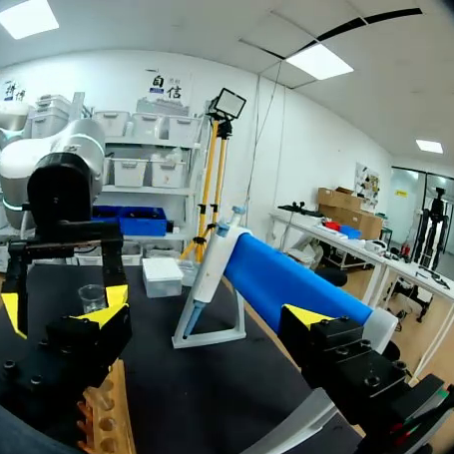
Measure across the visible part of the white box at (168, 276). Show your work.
Actual span: about 11.1 cm
Edge pixels: (143, 278), (183, 276)
Apparent span = sqrt((183 - 143)^2 + (278 - 276)^2) = 40 px
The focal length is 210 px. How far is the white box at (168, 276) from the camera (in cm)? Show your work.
Distance from the camera = focal length * actual span / apparent span = 210 * 11.1 / 40 = 58.3 cm
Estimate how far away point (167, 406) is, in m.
0.25
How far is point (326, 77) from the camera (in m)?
1.74
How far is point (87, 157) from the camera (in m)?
0.24
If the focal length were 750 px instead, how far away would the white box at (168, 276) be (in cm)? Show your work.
Distance from the camera = focal length * actual span / apparent span = 750 * 11.1 / 40 = 208.1 cm
